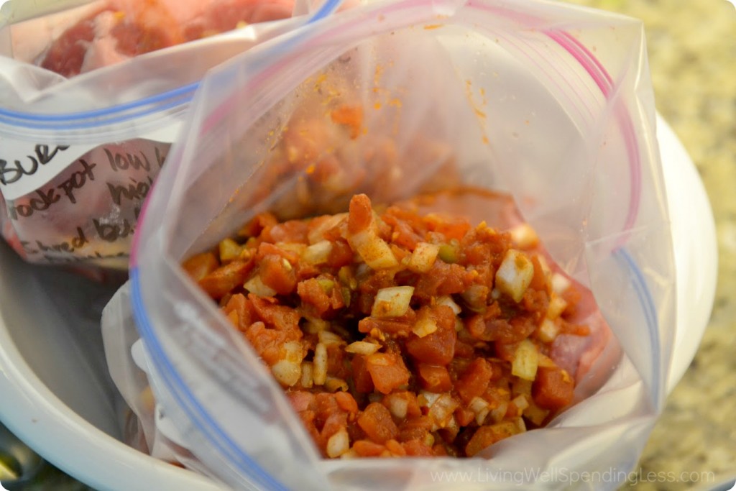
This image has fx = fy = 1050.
1. Longest side of the tomato mixture — how long? (Unit: centimetres)
11.9 cm.
2. Tell me the width of the chopped onion at pixel 514,274 in the real world. (Unit: centimetres)
1.1 cm.
3. Could you work out the distance between the tomato mixture at pixel 399,327 and the chopped onion at pixel 514,274? (Unit: centimetres)
4.1 cm.
4. Depth reading at the tomato mixture? (Unit: centimetres)
30.4 cm.
